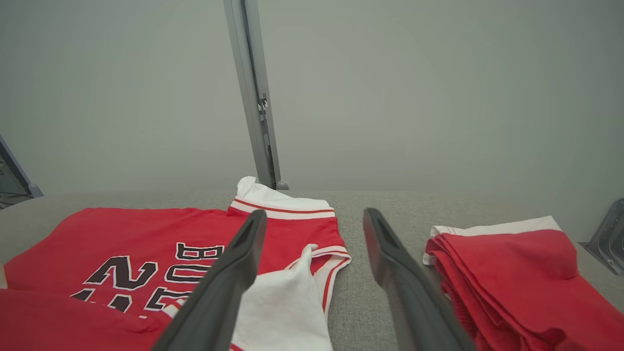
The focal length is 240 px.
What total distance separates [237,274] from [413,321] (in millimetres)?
52

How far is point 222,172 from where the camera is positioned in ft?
2.479

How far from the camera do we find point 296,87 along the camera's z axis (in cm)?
61.0

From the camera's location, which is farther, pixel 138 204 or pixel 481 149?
pixel 481 149

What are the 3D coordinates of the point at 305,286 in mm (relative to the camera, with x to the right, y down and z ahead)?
(-4, 70, 183)

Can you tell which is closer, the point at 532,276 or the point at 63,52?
the point at 532,276

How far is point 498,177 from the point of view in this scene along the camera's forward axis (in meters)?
0.629

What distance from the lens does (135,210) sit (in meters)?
0.383

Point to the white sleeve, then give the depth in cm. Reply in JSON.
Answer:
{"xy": [288, 293], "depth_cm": 18.3}

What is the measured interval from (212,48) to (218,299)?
684 millimetres

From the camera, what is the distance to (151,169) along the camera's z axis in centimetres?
78.8

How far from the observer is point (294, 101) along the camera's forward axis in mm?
627

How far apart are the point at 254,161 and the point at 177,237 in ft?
1.449

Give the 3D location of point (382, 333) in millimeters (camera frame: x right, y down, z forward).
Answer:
(59, 114, 195)

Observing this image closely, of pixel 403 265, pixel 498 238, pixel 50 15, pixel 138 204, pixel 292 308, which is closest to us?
pixel 403 265

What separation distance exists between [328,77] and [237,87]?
238 millimetres

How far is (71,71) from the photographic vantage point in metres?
0.659

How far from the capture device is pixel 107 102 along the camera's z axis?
2.270 feet
